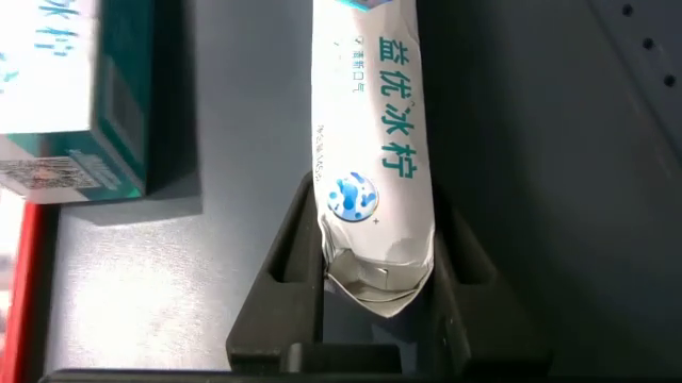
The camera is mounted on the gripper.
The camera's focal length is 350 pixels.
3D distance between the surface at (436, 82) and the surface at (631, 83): 103mm.
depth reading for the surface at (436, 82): 167mm.
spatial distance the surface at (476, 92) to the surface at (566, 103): 46mm.
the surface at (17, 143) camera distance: 97mm.
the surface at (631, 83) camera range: 173mm.
